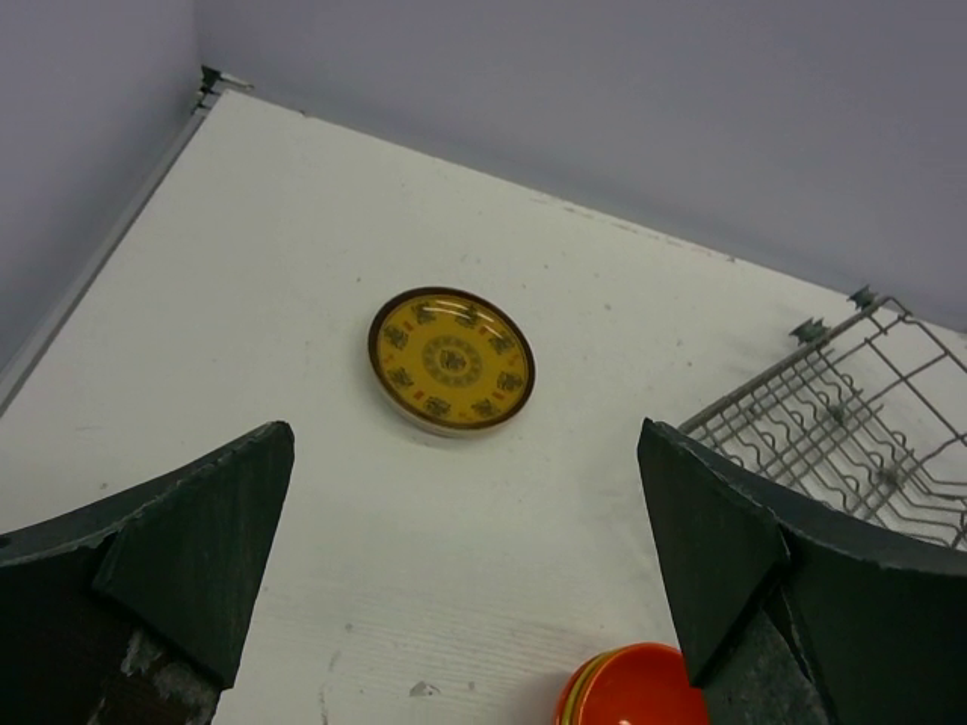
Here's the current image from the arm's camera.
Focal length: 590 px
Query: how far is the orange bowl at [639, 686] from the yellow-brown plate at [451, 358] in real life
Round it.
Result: 29 centimeters
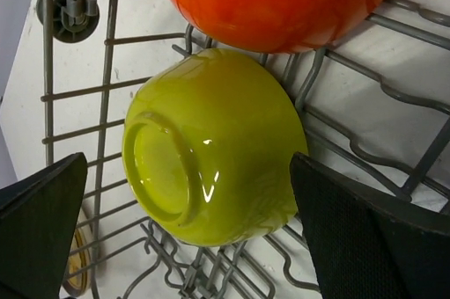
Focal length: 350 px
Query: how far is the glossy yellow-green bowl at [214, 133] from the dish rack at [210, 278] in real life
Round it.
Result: 16 centimeters
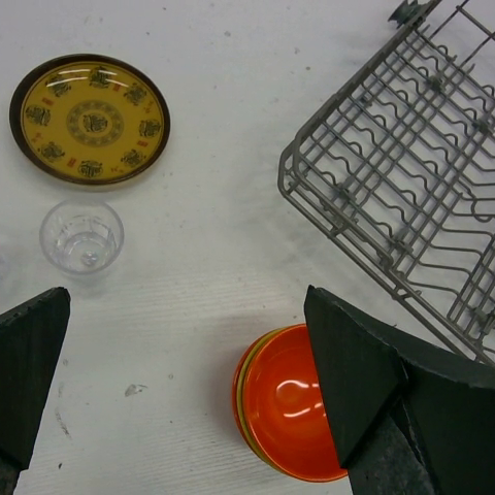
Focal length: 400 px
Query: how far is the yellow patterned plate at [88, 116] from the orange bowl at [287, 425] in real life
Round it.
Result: 34 centimeters
